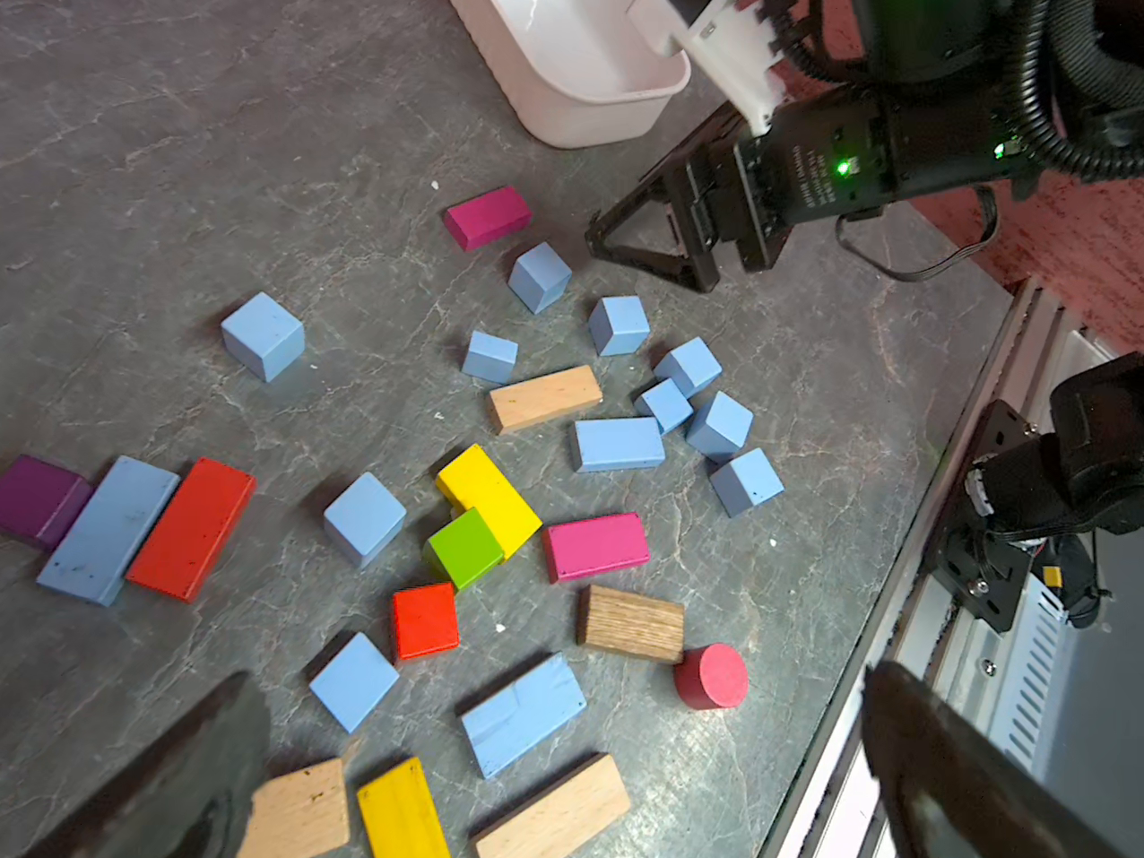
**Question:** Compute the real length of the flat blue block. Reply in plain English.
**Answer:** Around 2.4 inches, longest side.

